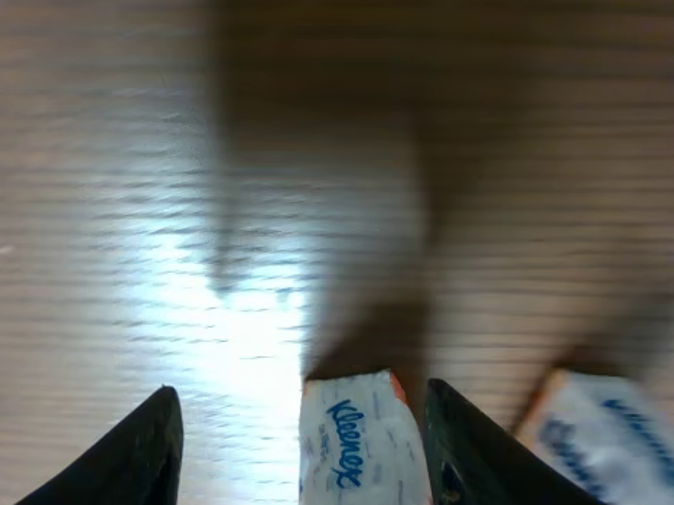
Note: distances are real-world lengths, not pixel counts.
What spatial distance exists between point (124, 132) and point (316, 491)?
0.086 m

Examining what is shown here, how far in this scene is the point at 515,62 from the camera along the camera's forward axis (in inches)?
3.75

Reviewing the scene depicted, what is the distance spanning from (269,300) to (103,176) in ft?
0.157

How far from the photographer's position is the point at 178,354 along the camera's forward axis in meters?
0.121

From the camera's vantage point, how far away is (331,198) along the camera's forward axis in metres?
0.105

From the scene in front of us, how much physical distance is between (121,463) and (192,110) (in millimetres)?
67

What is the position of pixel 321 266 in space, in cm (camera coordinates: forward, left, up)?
(11.2, 0.4, -0.3)

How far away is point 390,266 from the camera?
0.113m

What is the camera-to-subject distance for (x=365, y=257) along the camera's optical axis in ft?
0.367

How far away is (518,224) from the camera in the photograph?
0.364ft

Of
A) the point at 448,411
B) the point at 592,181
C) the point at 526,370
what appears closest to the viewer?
the point at 448,411

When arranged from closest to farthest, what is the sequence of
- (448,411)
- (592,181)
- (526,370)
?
(448,411) < (592,181) < (526,370)

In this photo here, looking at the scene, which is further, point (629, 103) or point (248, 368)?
point (248, 368)

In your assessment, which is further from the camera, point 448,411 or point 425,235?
point 425,235

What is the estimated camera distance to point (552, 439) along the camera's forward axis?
118 mm

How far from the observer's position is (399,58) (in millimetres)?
93

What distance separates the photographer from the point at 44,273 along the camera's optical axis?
0.354 feet

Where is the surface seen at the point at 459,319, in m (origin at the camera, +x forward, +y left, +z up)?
(0.122, -0.031, -0.017)

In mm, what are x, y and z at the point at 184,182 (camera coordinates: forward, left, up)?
(100, 34, 15)

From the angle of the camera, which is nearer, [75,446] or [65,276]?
[65,276]

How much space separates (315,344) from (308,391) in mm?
14

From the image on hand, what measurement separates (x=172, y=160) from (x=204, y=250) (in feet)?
0.073
